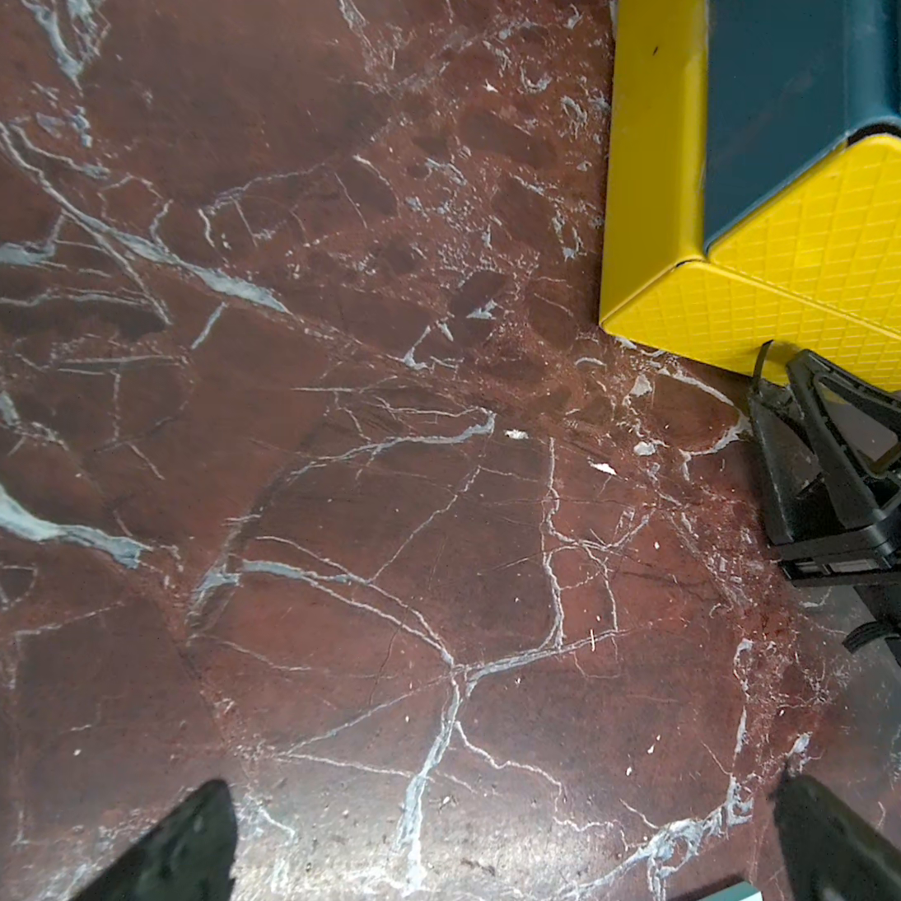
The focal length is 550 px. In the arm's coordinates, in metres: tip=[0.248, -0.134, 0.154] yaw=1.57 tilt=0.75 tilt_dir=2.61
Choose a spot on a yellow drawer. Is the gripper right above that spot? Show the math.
Yellow drawer: at (884, 216)
Where the gripper would land: (355, 675)
Offset right in the image ~ 0.141 m
Offset up in the image ~ 0.146 m
Image right, in the arm's axes = (cos(yaw), sin(yaw)) = (cos(1.57), sin(1.57)) = (0.001, 1.000)
Image up, in the arm's axes = (-sin(yaw), cos(yaw)) = (-1.000, 0.001)
Move = offset right * image right + offset up * image up = 0.141 * (0.001, 1.000) + 0.146 * (-1.000, 0.001) = (-0.146, 0.141) m
New position = tip + move = (0.248, -0.134) + (-0.146, 0.141) = (0.102, 0.007) m
Length of the move = sqrt((-0.146)**2 + 0.141**2) = 0.203 m
Lined up (within 0.02 m)? 0.203 >= 0.02, so no
